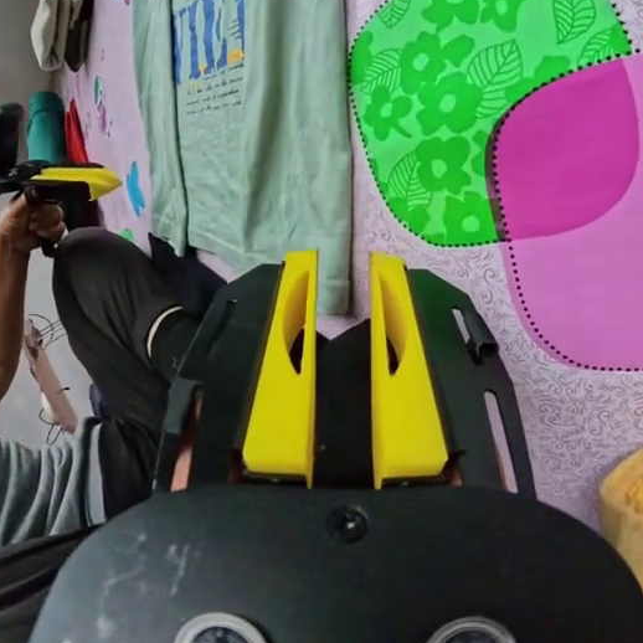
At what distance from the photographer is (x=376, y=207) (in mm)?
195

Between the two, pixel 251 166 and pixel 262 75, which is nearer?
pixel 262 75

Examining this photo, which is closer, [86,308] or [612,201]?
[612,201]

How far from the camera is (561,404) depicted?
16.2cm

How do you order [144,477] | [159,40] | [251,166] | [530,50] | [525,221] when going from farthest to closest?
1. [144,477]
2. [159,40]
3. [251,166]
4. [525,221]
5. [530,50]

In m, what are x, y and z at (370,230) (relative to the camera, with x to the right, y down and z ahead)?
(0.030, -0.055, 0.206)

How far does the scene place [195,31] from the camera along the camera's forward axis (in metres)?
0.24

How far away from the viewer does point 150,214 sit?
1.644ft

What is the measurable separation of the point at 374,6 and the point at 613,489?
279mm

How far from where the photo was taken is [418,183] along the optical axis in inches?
6.58

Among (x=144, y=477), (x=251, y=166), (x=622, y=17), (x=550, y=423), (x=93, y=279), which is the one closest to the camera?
(x=622, y=17)

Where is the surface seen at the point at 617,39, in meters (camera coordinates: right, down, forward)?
(0.112, -0.100, 0.070)

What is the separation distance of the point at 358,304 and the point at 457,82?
6.15 inches

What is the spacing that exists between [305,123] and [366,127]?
0.05 metres

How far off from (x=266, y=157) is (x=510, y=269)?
18.1 cm

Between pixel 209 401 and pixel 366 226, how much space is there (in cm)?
16.1

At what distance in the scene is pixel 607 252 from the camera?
0.378 feet

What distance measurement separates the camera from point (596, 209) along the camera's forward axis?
11.1 cm

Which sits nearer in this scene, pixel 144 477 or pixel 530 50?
pixel 530 50

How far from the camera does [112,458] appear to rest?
0.40 metres

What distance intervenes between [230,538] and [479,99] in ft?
0.57

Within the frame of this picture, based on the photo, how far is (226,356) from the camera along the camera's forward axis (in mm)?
83

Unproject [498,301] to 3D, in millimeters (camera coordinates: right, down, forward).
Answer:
(91, -8, 165)
